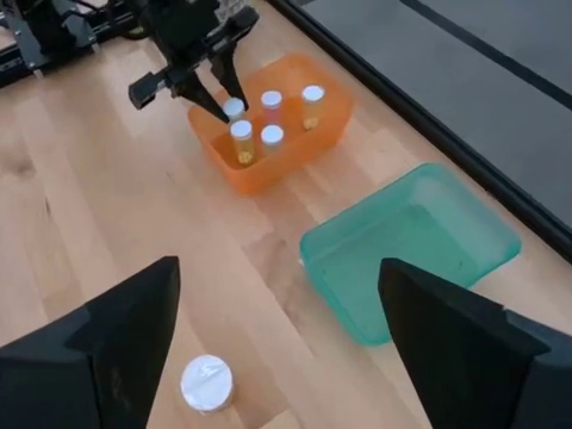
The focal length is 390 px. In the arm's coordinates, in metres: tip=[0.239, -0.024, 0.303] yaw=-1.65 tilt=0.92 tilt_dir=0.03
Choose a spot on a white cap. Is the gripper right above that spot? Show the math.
White cap: pixel (207, 377)
Going straight down, the gripper lands at: (302, 400)
Gap right in the image ≈ -0.080 m
Gap up in the image ≈ 0.013 m
Image right, in the arm's axes = (cos(yaw), sin(yaw)) = (cos(-1.65), sin(-1.65)) = (-0.079, -0.997)
Image up, in the arm's axes = (-sin(yaw), cos(yaw)) = (0.997, -0.079)
Move = gap right × image right + gap up × image up = -0.080 × (-0.079, -0.997) + 0.013 × (0.997, -0.079) = (0.019, 0.079) m
New position = tip + move = (0.239, -0.024) + (0.019, 0.079) = (0.258, 0.055) m
Length of the move = √(0.019² + 0.079²) = 0.081 m
Lined up (within 0.02 m)? 0.081 ≥ 0.02, so no
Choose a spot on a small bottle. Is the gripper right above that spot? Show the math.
Small bottle: pixel (240, 126)
Going straight down, the gripper lands at: (302, 400)
Gap right in the image ≈ -0.055 m
Gap up in the image ≈ 0.306 m
Image right, in the arm's axes = (cos(yaw), sin(yaw)) = (cos(-1.65), sin(-1.65)) = (-0.079, -0.997)
Image up, in the arm's axes = (-sin(yaw), cos(yaw)) = (0.997, -0.079)
Move = gap right × image right + gap up × image up = -0.055 × (-0.079, -0.997) + 0.306 × (0.997, -0.079) = (0.309, 0.031) m
New position = tip + move = (0.239, -0.024) + (0.309, 0.031) = (0.548, 0.007) m
Length of the move = √(0.309² + 0.031²) = 0.311 m
Lined up (within 0.02 m)? 0.311 ≥ 0.02, so no
